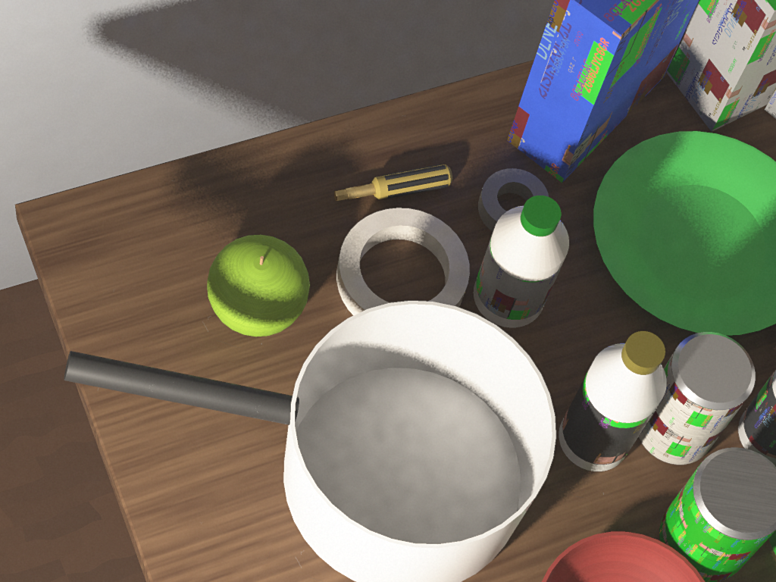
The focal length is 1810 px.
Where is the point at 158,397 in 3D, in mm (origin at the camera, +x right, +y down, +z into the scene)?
(-168, 78, 1327)

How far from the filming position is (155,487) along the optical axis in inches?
56.09

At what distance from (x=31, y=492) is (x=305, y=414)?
2.554 feet

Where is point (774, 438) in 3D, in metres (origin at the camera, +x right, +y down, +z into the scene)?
(0.311, 0.118, 1.457)

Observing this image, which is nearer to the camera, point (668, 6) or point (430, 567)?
point (430, 567)

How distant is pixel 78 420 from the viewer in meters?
2.190

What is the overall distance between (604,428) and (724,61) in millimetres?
372

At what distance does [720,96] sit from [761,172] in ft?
0.252

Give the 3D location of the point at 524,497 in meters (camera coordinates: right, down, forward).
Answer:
(0.107, 0.163, 1.430)

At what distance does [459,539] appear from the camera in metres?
1.432

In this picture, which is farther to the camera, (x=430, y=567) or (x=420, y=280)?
(x=420, y=280)

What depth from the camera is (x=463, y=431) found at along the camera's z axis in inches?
58.04

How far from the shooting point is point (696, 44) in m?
1.603

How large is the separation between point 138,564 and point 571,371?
790mm

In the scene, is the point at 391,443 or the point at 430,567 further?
the point at 391,443

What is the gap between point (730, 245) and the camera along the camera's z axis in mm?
1586

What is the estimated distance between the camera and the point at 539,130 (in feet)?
5.139

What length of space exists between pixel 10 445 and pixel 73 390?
0.337 ft

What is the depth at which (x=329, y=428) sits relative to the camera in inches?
57.53

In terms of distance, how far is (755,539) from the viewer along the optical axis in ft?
4.441

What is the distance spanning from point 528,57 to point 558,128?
2.407 feet
